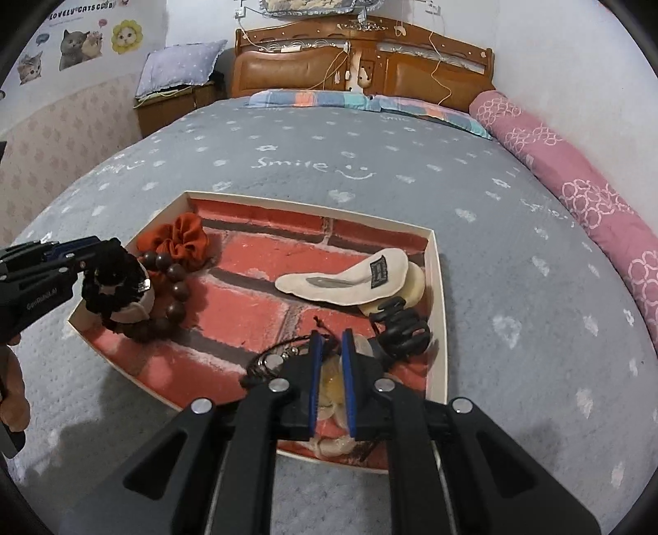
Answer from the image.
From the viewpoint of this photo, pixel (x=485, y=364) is 7.1 in away.
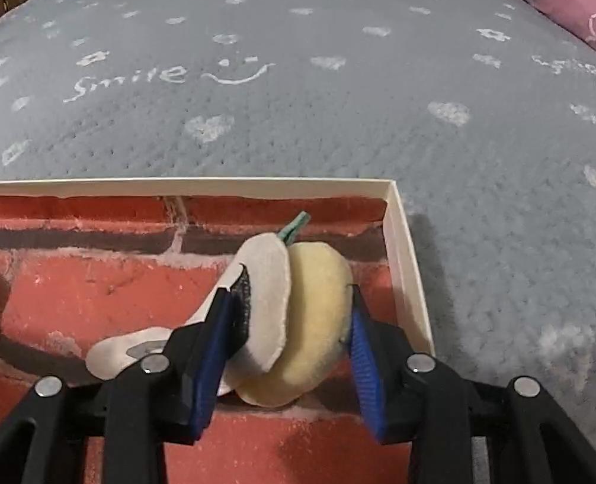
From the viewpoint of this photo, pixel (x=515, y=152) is 9.6 in away.
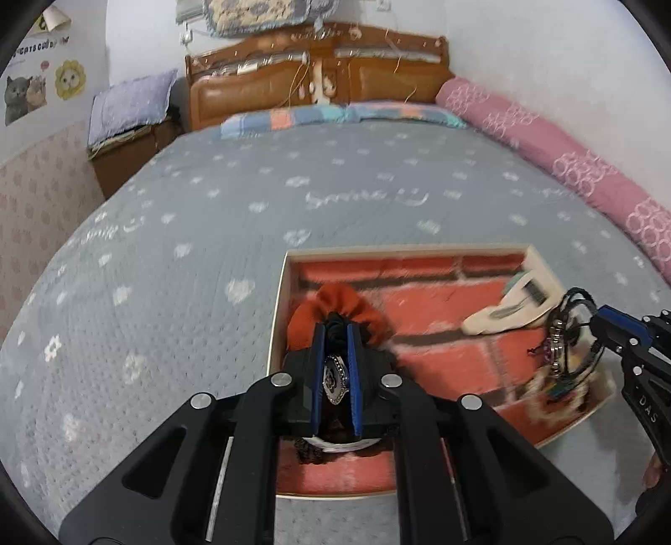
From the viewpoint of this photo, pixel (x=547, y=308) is 7.9 in away.
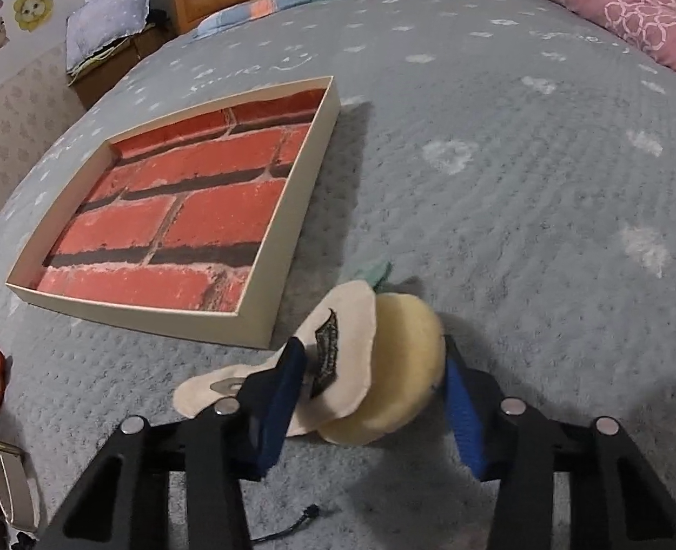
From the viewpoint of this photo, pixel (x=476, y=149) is 8.0 in away.
